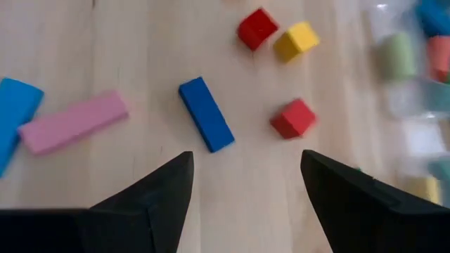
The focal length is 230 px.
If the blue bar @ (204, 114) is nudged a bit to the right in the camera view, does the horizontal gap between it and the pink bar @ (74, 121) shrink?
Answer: No.
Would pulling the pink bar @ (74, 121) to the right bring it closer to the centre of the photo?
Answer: Yes.
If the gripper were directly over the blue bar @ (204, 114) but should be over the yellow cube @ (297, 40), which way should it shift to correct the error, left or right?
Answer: Right.
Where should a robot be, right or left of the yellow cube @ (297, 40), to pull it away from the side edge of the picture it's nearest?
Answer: Left.
